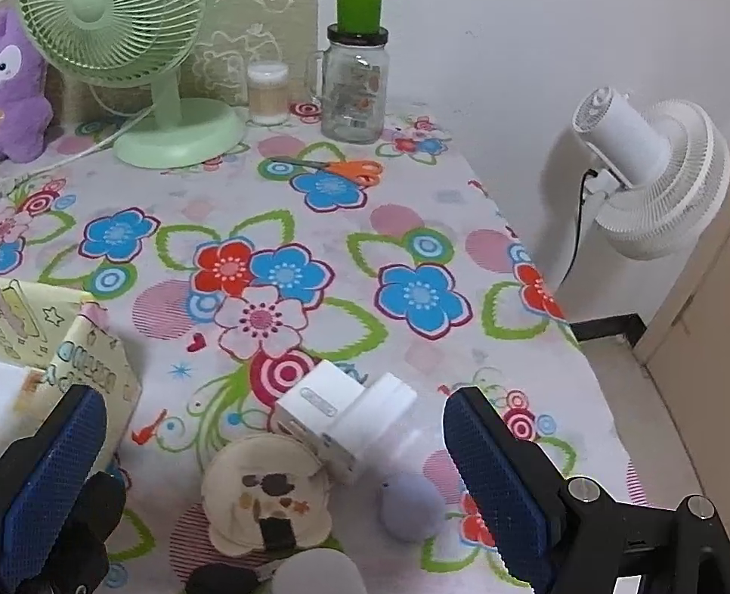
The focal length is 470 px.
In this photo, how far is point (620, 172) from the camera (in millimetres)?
649

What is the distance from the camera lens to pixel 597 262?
42.45 inches

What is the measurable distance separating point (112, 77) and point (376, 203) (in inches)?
12.17

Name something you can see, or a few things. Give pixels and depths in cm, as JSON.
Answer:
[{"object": "cream pouch", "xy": [266, 492], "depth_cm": 24.7}, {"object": "white bottle", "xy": [371, 424], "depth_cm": 24.8}, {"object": "white adapter", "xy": [314, 409], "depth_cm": 27.4}]

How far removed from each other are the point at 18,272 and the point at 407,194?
40.4cm

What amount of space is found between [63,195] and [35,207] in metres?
0.037

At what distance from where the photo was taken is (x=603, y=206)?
0.708 metres

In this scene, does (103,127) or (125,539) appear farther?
(103,127)

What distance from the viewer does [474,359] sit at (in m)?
0.344

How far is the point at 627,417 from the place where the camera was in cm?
117.2

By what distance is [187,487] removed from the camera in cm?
25.0

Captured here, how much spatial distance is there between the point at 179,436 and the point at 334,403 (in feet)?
0.334

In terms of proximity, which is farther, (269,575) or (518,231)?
(518,231)

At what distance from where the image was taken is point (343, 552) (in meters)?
0.237

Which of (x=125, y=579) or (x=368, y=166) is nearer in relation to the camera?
(x=125, y=579)

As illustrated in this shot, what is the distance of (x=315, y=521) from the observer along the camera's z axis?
24.0 cm

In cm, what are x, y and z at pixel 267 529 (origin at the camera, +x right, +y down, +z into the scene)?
(-4.9, 13.0, 23.3)

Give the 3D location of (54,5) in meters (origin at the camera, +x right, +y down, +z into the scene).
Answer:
(-0.280, -0.276, 0.301)
